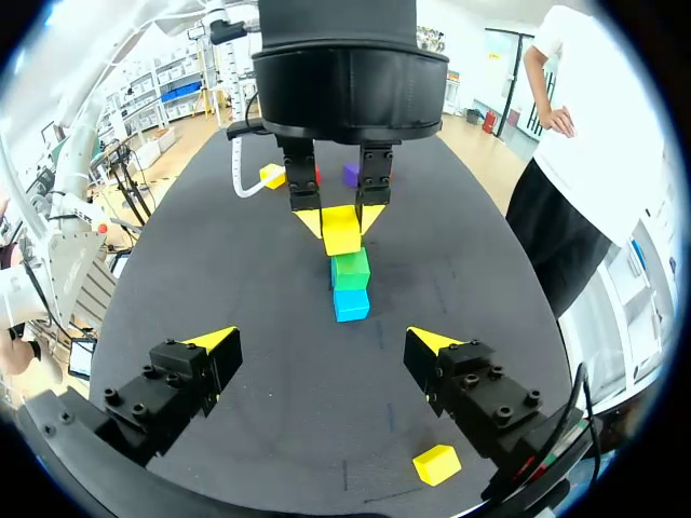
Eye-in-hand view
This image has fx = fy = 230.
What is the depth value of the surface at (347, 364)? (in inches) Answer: 7.9
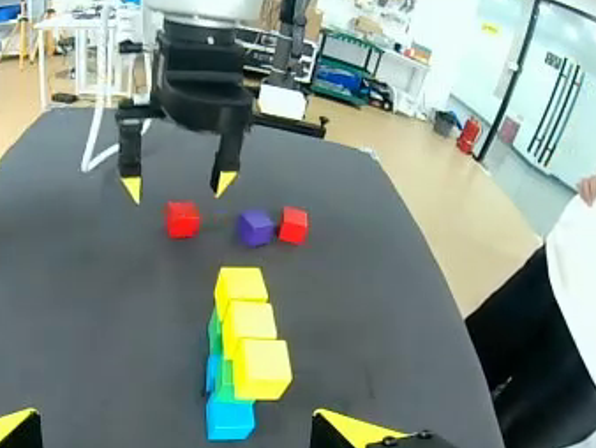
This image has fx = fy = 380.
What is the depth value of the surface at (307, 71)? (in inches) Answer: 137.3
